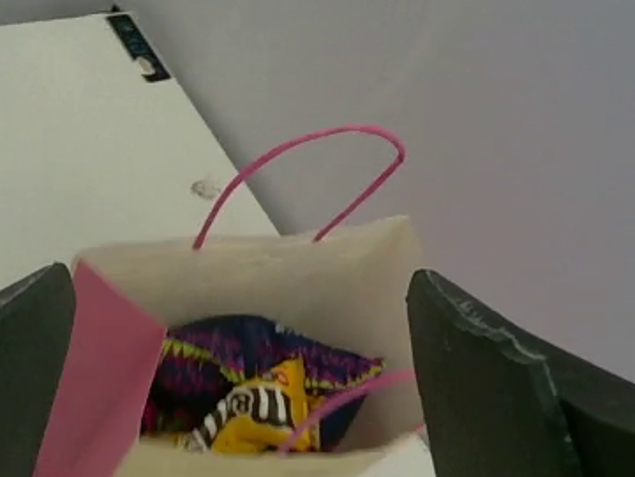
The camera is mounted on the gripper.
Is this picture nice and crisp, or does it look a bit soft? It looks rather soft and slightly blurry, without much fine detail.
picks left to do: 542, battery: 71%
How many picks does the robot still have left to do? The robot has 542 picks left to do.
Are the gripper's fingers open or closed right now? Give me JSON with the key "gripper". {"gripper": "open"}
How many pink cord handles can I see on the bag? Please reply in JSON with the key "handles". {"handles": 2}
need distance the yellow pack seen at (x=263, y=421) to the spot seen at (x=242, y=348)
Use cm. I get 4.5 centimeters.
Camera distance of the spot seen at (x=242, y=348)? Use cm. 41.9 centimeters or so.
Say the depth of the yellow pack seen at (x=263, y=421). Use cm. That's 40.1 centimeters.
